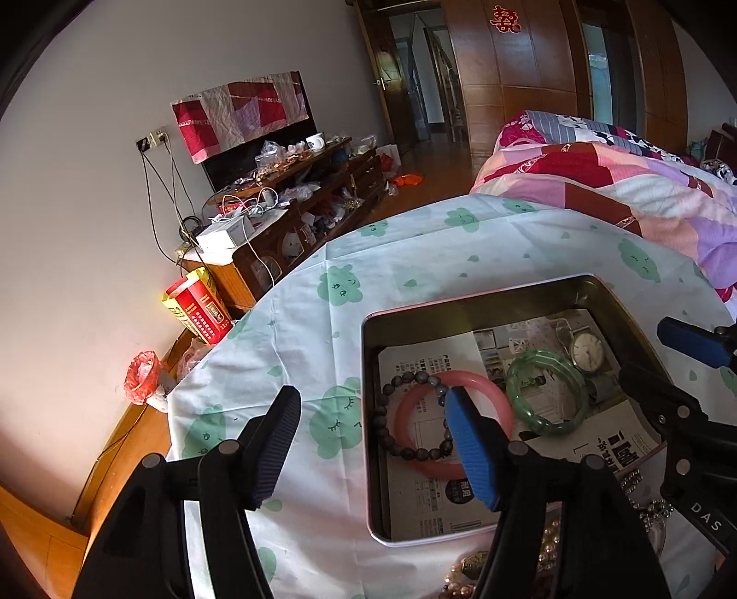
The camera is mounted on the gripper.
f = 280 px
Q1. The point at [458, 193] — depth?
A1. 1.886 metres.

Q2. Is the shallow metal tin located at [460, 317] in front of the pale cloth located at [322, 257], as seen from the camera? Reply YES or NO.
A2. YES.

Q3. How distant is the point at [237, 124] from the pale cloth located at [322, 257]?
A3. 1.300 metres.

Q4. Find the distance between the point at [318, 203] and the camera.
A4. 1.465 metres.

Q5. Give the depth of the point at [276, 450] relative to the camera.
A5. 0.083 metres.

